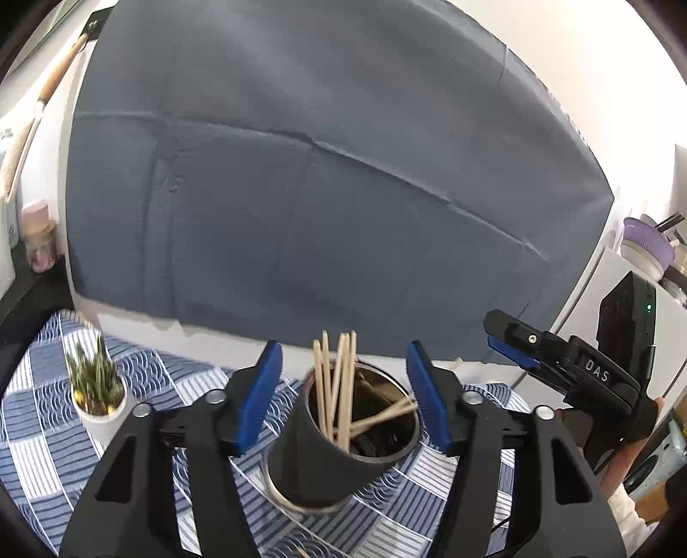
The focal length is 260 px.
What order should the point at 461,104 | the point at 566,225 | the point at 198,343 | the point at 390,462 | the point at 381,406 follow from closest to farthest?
1. the point at 390,462
2. the point at 381,406
3. the point at 461,104
4. the point at 198,343
5. the point at 566,225

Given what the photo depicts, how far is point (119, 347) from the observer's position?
0.27 meters

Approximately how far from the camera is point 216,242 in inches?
12.36

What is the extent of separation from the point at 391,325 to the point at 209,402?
40.0 centimetres

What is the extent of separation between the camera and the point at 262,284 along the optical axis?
0.36 meters

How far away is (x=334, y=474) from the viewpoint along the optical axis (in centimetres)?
15.6

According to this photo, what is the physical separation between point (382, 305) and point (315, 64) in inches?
14.17

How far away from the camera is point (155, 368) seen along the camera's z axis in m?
0.28

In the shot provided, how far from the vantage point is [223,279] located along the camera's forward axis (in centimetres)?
34.3

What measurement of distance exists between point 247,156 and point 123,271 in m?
0.26

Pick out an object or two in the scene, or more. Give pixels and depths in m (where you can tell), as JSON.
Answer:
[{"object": "black metal cup", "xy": [317, 464], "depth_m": 0.158}, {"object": "blue-and-white tablecloth", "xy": [42, 429]}, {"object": "dark grey-blue cloth", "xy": [321, 172], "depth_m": 0.297}, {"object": "small potted plant", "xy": [96, 395]}]

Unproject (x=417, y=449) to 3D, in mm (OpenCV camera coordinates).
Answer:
(115, 259, 332)

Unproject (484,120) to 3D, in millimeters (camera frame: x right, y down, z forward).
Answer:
(205, -230, 291)

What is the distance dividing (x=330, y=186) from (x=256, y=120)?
12.2 cm

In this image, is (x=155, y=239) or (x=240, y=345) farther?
(x=240, y=345)

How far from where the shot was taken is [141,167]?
0.787ft

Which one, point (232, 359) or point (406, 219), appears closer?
point (406, 219)

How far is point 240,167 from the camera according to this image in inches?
10.79
